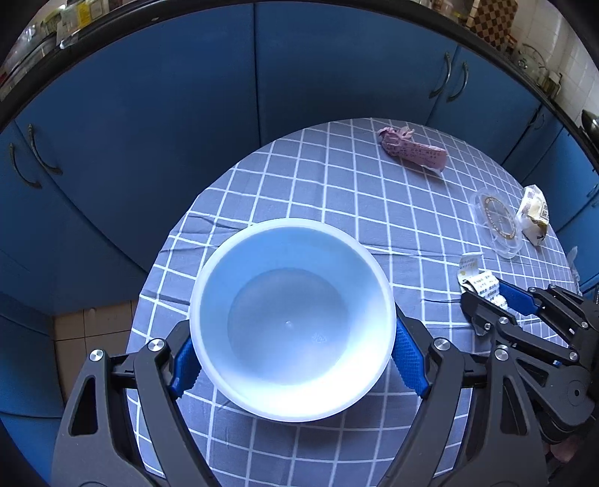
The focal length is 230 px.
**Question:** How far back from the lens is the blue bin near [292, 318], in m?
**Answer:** about 0.126 m

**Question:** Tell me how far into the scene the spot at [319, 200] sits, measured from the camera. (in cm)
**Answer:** about 18.2 cm

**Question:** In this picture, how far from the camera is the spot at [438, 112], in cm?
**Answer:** about 38.6 cm

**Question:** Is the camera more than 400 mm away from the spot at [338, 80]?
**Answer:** no

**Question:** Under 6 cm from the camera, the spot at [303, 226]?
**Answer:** no

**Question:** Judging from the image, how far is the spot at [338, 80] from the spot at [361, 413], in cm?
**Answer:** about 38.7 cm

